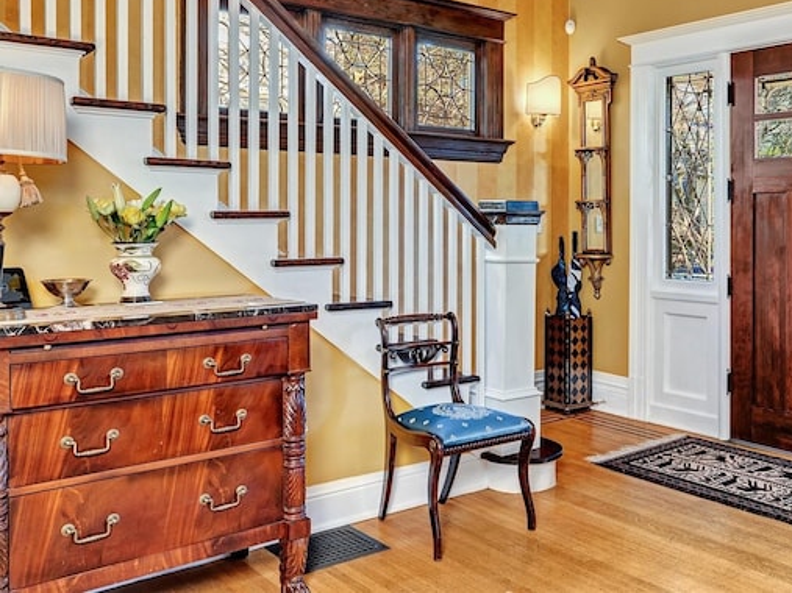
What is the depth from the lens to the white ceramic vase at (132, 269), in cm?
263.3
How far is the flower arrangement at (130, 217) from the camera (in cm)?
260.2
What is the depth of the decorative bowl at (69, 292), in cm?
249.9
